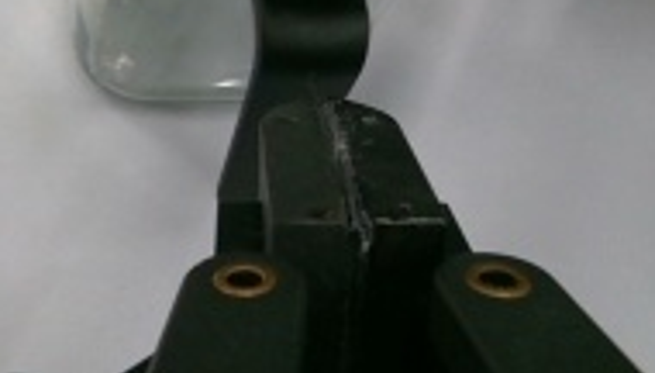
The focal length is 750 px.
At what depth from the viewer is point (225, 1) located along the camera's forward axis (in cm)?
16.1

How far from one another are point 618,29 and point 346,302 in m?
0.20

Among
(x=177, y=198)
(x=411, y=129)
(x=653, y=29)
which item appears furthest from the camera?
(x=653, y=29)

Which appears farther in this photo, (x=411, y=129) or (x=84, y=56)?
(x=411, y=129)

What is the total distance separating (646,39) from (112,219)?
0.582ft

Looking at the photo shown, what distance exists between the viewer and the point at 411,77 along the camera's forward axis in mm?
210

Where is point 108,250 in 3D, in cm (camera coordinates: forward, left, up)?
(16.5, 5.0, -1.4)

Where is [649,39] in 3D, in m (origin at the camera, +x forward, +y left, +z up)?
(0.246, -0.101, 0.047)

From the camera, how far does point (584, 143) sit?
221 millimetres

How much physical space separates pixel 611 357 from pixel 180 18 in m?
0.13

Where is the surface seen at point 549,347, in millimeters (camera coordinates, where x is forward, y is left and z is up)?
(67, -19, -14)

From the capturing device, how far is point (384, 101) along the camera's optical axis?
8.06 inches

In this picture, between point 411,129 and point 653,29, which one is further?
point 653,29

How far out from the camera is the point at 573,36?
236 millimetres

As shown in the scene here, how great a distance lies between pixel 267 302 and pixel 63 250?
10.6 cm

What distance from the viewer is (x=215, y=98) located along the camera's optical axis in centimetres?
18.8

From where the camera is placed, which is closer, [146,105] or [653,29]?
[146,105]

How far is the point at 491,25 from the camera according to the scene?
0.23 metres

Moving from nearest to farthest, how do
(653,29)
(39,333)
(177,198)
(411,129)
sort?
(39,333) → (177,198) → (411,129) → (653,29)

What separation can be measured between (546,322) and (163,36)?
12.6 cm

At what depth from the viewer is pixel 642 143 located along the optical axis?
22.8 cm

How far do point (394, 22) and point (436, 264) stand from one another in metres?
0.15

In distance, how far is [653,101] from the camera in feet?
0.78
